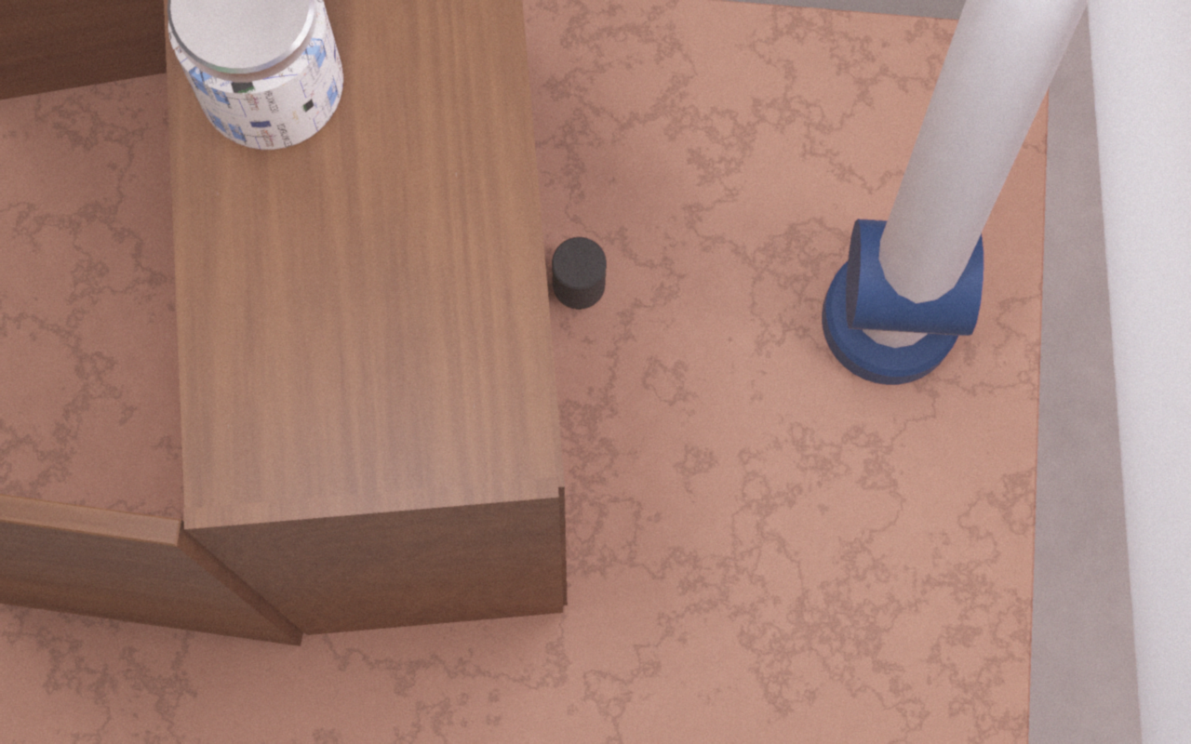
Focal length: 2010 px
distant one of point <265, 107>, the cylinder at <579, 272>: The cylinder at <579, 272>
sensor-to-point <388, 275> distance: 1.05 m
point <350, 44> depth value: 1.08 m
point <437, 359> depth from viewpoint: 1.04 m
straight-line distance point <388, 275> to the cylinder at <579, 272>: 0.45 m
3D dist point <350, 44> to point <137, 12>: 0.45 m
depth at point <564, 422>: 1.52 m
